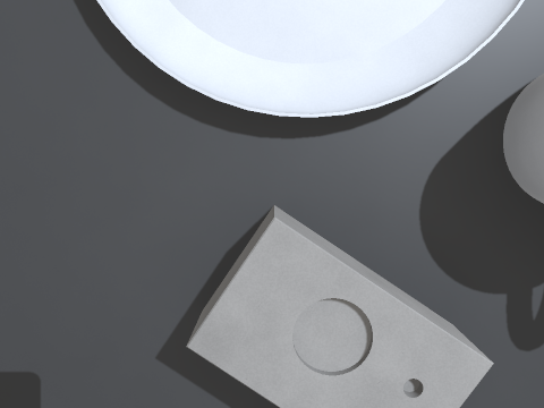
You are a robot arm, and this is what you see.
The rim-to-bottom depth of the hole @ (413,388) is 0.4 centimeters.
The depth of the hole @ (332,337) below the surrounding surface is 0.3 centimeters.
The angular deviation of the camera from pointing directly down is 6 degrees.
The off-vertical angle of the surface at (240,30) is 90 degrees.
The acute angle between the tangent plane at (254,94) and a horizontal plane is 28 degrees.
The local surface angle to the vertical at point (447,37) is 69 degrees.
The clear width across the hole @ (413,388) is 0.7 centimeters.
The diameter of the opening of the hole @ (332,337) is 2.9 centimeters.
